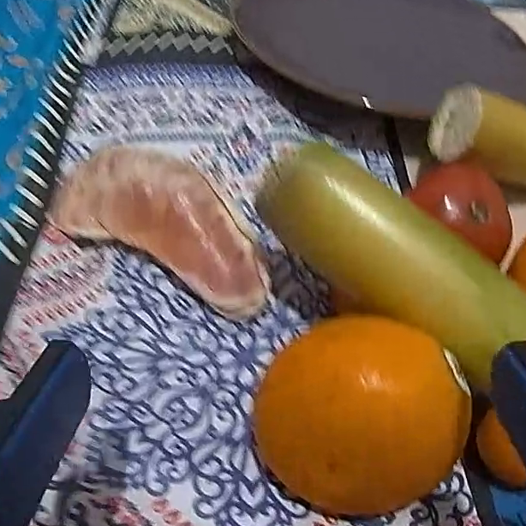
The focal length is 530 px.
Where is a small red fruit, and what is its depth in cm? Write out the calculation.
Location: (459, 194)
Edge pixels: (426, 169), (512, 234)
Apparent size = √((512 − 426)² + (234 − 169)²) = 108 px
Real size ≈ 4.2 cm
Depth = focal length × real size / apparent size = 530 × 4.2 / 108 = 20.6 cm
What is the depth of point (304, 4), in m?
0.34
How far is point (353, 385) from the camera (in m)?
0.13
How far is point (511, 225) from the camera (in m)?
0.20
